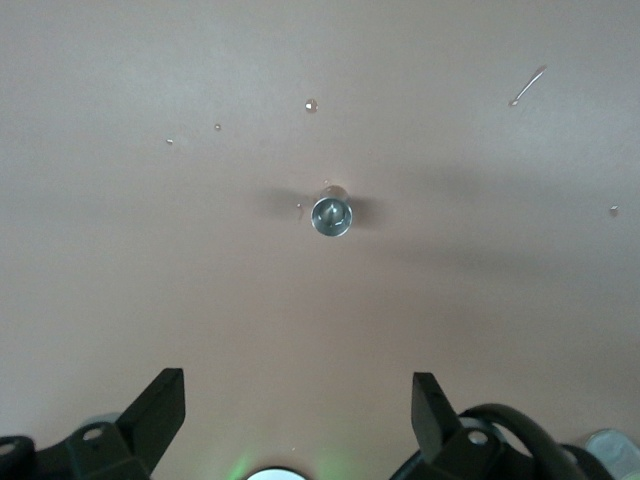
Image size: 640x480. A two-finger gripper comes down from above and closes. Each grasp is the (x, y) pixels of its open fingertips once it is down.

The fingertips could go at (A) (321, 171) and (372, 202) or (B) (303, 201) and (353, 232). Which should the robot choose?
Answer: B

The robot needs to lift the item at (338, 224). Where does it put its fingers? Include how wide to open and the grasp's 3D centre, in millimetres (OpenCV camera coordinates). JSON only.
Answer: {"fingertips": [[304, 209], [359, 214]], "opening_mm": 68, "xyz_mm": [11, -40, 482]}

